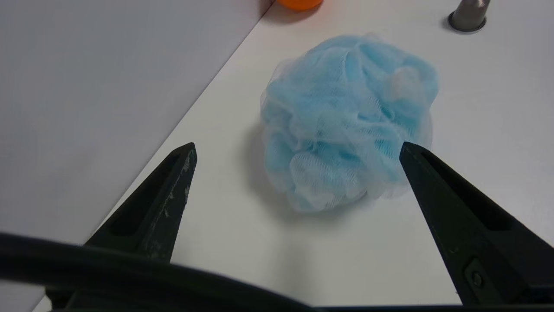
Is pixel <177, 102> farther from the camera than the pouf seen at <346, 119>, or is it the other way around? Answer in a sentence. Given pixel <177, 102> and the pouf seen at <346, 119>, the farther one from the lens is pixel <177, 102>.
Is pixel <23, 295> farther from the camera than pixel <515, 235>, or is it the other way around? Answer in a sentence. Given pixel <23, 295> and pixel <515, 235>, the farther one from the lens is pixel <23, 295>.
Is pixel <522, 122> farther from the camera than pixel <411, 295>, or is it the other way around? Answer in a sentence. Given pixel <522, 122> and pixel <411, 295>, the farther one from the lens is pixel <522, 122>.
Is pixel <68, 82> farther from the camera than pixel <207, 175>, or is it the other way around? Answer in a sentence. Given pixel <68, 82> and pixel <207, 175>, the farther one from the lens is pixel <207, 175>.
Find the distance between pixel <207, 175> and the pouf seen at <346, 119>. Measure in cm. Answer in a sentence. The distance separating pixel <207, 175> and the pouf seen at <346, 119> is roughly 17.1 cm.
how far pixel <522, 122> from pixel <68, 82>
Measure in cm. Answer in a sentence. The real-world distance between pixel <522, 122> and pixel <68, 82> is approximately 39.3 cm.
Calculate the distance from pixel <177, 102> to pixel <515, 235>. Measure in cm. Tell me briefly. Going straight from pixel <177, 102> to pixel <515, 235> covers 32.2 cm.
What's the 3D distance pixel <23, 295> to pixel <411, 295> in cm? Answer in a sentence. The real-world distance between pixel <23, 295> and pixel <411, 295> is approximately 35.5 cm.
